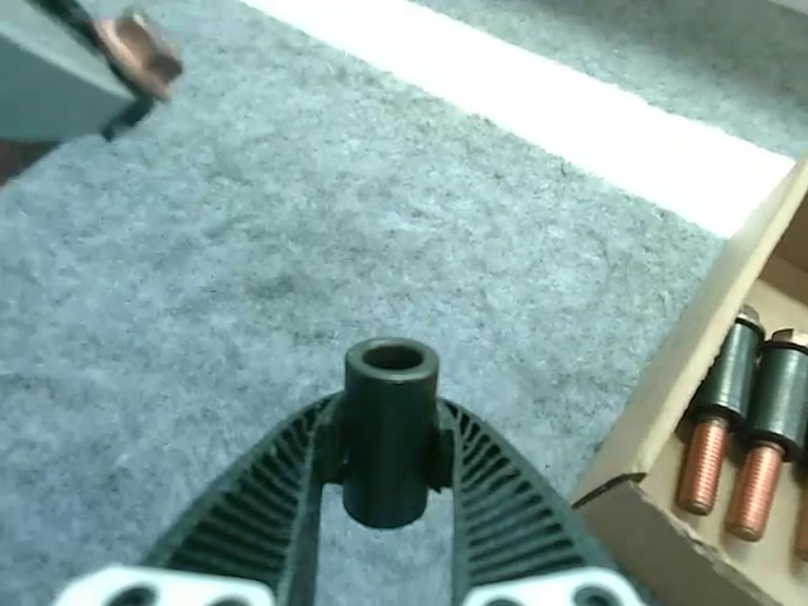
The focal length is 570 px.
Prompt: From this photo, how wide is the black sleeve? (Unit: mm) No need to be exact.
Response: about 19 millimeters

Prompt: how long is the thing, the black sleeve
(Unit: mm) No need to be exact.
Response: about 38 millimeters

